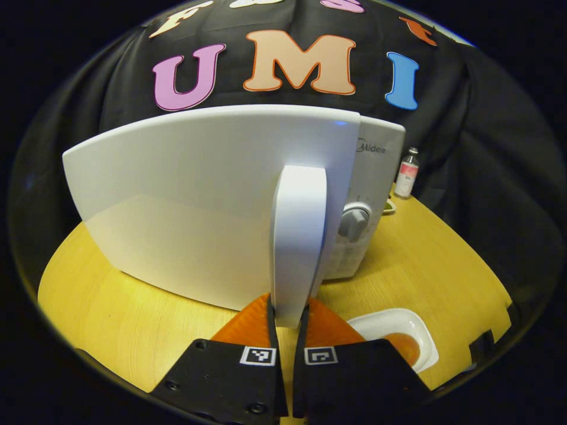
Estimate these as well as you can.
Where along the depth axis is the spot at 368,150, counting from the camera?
In camera coordinates, the spot at 368,150 has a depth of 13.7 centimeters.

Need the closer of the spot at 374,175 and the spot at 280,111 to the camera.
Of the spot at 280,111 and the spot at 374,175, the one nearer the lens is the spot at 280,111.

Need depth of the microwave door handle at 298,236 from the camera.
The microwave door handle at 298,236 is at a depth of 6.7 centimeters.

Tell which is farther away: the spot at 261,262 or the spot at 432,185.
Comparing how far the spot at 261,262 and the spot at 432,185 are from the camera, the farther is the spot at 432,185.

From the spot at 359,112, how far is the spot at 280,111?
The vector from the spot at 359,112 to the spot at 280,111 has a length of 56.4 centimeters.

